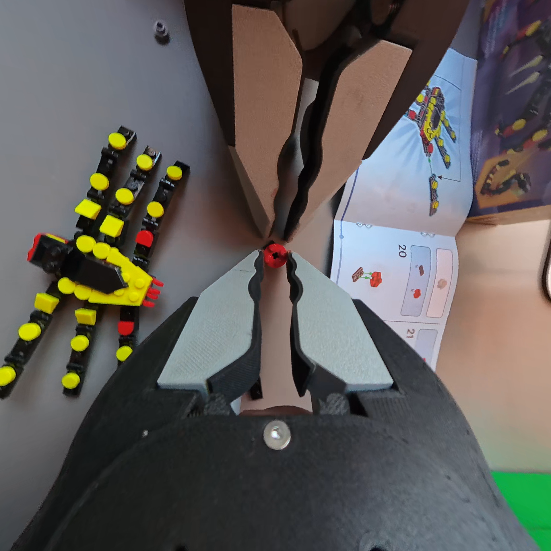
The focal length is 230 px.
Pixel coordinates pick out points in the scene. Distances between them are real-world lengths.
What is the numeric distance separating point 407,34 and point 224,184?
0.354 feet

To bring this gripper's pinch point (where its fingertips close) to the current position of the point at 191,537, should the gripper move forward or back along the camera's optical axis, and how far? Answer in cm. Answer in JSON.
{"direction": "back", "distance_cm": 11.6}

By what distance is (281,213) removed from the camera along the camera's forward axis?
15.8 centimetres

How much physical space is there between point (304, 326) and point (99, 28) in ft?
0.64

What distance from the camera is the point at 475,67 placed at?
0.17 m

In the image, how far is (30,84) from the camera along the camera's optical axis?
0.13m

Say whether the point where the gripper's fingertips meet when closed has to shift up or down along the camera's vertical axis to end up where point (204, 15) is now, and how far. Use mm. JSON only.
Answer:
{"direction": "up", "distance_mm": 65}

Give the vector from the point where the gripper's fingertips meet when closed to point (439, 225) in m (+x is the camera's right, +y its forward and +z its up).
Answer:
(0.126, 0.024, 0.024)

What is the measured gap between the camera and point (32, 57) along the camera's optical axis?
0.12 m

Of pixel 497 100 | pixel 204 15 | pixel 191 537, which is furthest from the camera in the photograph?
pixel 497 100

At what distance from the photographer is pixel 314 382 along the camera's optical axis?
0.230ft

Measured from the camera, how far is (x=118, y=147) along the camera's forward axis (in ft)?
0.42

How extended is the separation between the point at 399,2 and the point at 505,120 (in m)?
0.14

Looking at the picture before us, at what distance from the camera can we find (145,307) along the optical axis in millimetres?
147

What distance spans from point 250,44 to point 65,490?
0.13 meters

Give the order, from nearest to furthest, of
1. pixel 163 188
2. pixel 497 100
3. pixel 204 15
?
pixel 204 15 → pixel 163 188 → pixel 497 100

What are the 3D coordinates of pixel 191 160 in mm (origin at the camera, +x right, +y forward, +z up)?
(-53, 145, 72)

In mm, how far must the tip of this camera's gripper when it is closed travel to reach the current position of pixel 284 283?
23

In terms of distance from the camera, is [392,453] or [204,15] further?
[204,15]

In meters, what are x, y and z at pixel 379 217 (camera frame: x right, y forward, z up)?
(0.076, 0.167, 0.042)

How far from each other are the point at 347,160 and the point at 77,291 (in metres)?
0.15

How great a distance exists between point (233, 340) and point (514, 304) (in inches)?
10.08

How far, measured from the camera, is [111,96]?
133mm

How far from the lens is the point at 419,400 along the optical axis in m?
0.06

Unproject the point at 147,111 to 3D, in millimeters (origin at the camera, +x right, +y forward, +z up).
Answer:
(-76, 138, 98)

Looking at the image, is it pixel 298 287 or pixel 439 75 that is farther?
pixel 439 75

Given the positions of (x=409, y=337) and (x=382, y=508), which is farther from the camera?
(x=409, y=337)
